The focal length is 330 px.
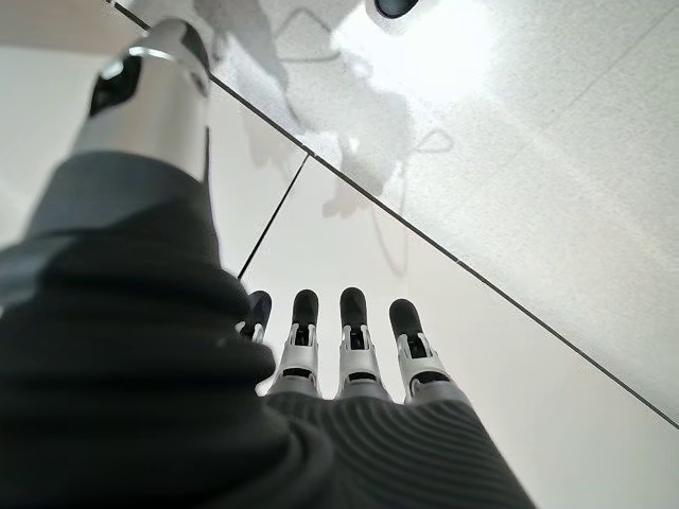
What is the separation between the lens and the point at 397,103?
1.797 ft

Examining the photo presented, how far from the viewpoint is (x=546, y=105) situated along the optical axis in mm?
534

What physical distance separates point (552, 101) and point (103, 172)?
2.138 feet

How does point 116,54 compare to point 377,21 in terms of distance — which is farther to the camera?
point 377,21

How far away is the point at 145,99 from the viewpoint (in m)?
0.073

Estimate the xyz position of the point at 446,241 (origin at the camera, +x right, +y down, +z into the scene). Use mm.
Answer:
(239, 6, 620)

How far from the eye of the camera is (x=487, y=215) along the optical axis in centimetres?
60.0

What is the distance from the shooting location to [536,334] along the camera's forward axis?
51.3 cm

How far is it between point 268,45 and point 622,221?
64.8 centimetres

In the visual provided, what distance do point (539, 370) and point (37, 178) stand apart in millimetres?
531

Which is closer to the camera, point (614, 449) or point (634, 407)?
point (614, 449)

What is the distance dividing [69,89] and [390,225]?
379mm

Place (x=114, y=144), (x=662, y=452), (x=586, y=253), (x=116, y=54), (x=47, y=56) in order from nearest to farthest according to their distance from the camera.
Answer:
(x=114, y=144), (x=47, y=56), (x=116, y=54), (x=662, y=452), (x=586, y=253)

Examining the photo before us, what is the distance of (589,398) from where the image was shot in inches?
18.00

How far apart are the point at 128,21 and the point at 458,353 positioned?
1.761ft

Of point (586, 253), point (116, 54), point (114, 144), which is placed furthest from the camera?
point (586, 253)

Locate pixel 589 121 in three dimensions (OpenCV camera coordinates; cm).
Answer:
(42.8, -18.3, 53.8)

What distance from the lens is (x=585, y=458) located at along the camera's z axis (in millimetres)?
341

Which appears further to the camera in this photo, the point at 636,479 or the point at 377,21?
the point at 377,21

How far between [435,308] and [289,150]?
274mm

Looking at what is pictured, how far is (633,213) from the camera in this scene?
573mm

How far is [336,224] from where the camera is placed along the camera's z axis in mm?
383

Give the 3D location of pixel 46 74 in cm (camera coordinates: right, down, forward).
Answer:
(-20.5, -12.4, 26.1)
